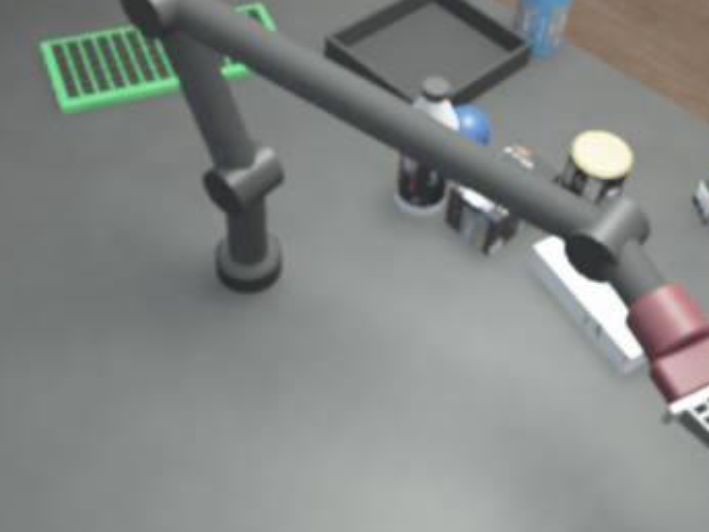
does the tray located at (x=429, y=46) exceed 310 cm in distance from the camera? no
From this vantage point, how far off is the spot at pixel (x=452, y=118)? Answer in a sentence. The depth at the spot at pixel (x=452, y=118) is 102.1 cm.
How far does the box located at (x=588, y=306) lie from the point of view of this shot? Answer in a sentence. The box located at (x=588, y=306) has a depth from the camera of 100.0 cm.
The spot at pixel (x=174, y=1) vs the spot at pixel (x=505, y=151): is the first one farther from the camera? no
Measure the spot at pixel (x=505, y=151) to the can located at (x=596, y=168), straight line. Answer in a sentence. A string stretched from the spot at pixel (x=505, y=151) to the can located at (x=596, y=168) would measure 12.2 cm.
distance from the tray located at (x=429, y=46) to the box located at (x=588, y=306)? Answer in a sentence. distance from the tray located at (x=429, y=46) to the box located at (x=588, y=306) is roughly 50.8 cm
